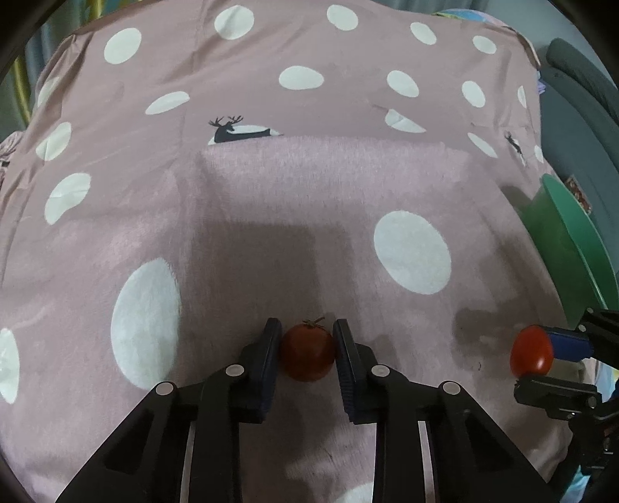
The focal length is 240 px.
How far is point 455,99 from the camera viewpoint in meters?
0.337

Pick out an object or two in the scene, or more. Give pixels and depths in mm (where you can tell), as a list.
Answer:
- grey chair (580, 85)
- small red tomato (307, 354): 101 mm
- pink dotted cloth (270, 216): 155 mm

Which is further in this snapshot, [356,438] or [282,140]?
[282,140]

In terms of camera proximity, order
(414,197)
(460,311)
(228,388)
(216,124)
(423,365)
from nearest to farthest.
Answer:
1. (228,388)
2. (423,365)
3. (460,311)
4. (414,197)
5. (216,124)

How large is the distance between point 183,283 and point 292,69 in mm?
366

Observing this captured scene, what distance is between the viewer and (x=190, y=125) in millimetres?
209

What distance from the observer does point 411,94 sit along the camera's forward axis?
32.4 cm

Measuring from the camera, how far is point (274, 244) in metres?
0.147

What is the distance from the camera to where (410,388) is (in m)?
0.067

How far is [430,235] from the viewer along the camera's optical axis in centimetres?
17.3

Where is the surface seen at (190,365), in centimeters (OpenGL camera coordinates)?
(-4.9, -4.2, -8.4)

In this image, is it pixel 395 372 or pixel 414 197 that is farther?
pixel 414 197

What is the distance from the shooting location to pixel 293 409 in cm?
10.5

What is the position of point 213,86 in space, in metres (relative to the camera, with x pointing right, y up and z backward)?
(-0.140, 0.267, -0.262)

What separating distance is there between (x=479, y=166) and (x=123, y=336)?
13.57 inches

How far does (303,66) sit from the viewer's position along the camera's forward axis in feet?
0.934

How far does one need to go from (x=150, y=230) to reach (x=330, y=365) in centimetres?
13.1

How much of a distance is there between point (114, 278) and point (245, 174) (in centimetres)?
11.5
